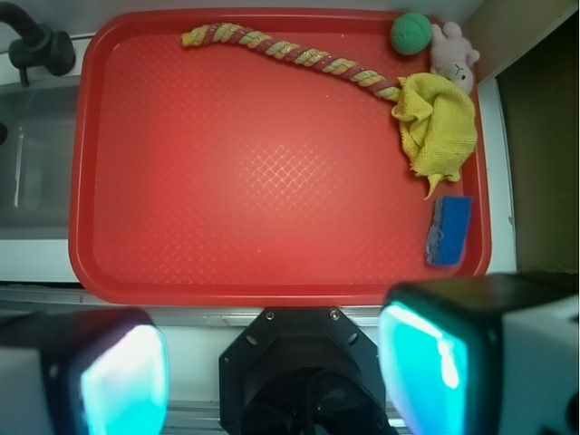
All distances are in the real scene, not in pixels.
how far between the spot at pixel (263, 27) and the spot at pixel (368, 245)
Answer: 24.9 centimetres
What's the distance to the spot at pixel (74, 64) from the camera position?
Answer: 30.2 centimetres
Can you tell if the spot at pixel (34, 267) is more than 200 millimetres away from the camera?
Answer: yes
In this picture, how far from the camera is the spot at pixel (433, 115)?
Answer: 27.5 centimetres
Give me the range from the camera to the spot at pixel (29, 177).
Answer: 29.5 centimetres
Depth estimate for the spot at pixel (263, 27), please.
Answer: 30.4 centimetres
